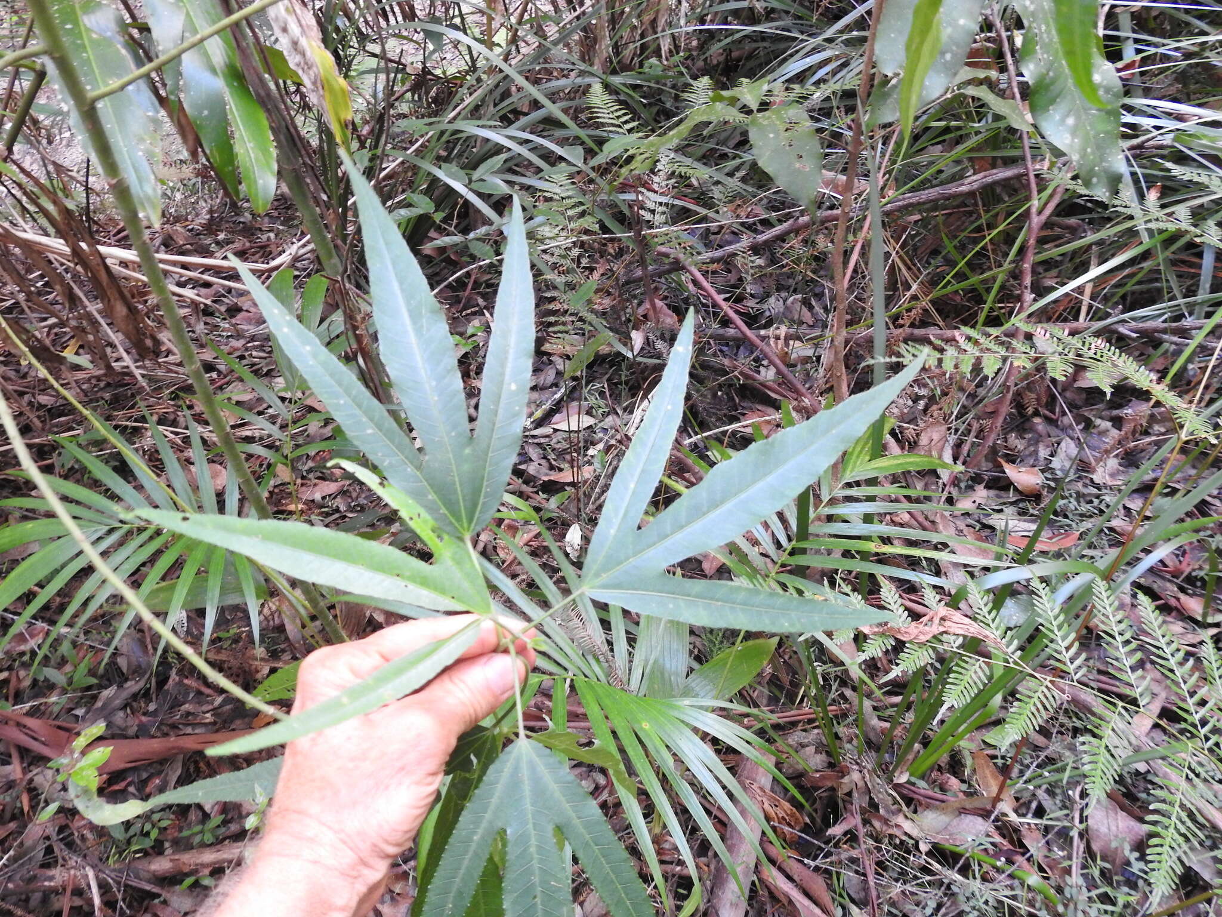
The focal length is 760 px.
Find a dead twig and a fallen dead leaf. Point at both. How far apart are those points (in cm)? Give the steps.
Dead twig: at (748, 333), depth ≈ 100.8 cm
Fallen dead leaf: at (935, 627), depth ≈ 65.6 cm
Difference across the image ≈ 32.8 cm
Depth difference = 100.8 - 65.6 = 35.2 cm
Distance = √(difference across the image² + depth difference²) = √(32.8² + 35.2²) = 48.1 cm
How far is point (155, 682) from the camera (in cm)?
102.7
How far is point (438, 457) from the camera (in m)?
0.469
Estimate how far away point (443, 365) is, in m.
0.463
